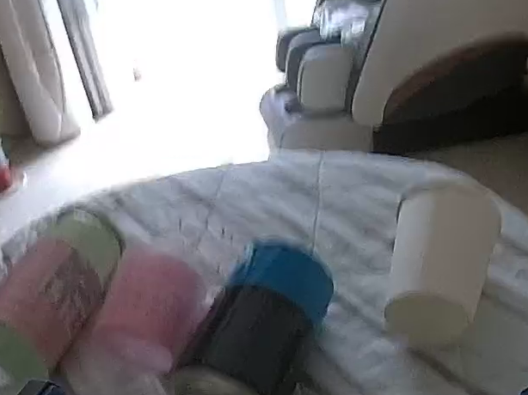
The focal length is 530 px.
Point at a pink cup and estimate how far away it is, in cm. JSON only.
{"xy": [149, 306], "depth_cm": 30.7}
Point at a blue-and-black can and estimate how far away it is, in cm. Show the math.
Pixel: (256, 336)
Edge pixels: (207, 311), (302, 372)
Size in the image = sqrt((302 - 207)^2 + (372 - 311)^2) = 113 px
Actual size: about 6.0 cm
Distance = focal length * actual size / size in the image = 530 * 6.0 / 113 = 28.1 cm
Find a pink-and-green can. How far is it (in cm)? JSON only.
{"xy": [44, 294], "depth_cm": 32.0}
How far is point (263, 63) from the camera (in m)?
2.89
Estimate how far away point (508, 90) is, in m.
1.75
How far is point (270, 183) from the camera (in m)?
0.49
